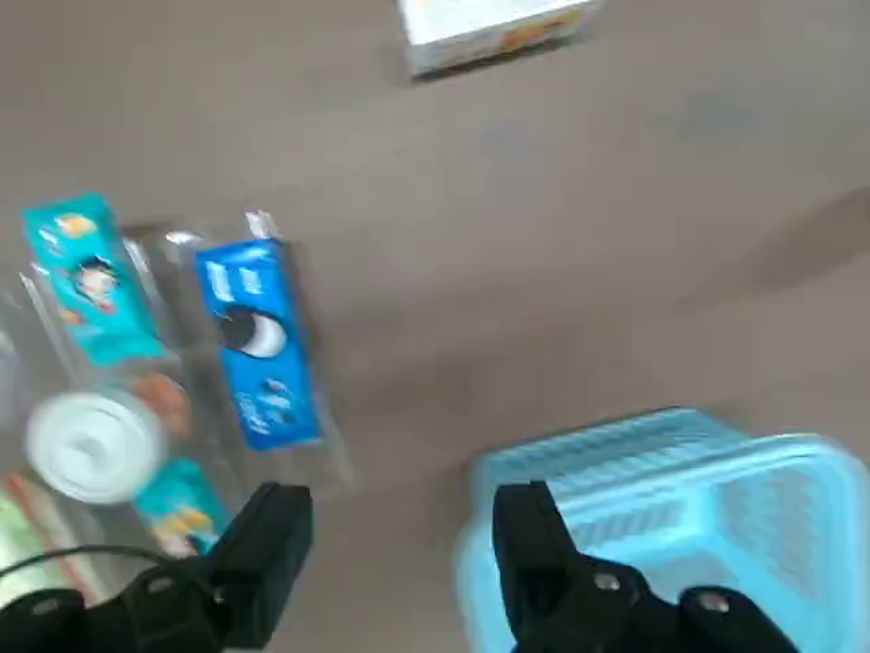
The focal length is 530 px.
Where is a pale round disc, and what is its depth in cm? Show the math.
Pixel: (93, 445)
Edges: (47, 399), (144, 488)
Apparent size = √((144 − 47)² + (488 − 399)²) = 132 px
Physical size ≈ 8.6 cm
Distance = focal length × physical size ÷ apparent size = 530 × 8.6 ÷ 132 = 34.5 cm
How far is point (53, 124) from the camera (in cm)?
46.6
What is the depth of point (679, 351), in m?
0.565
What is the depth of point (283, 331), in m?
0.438
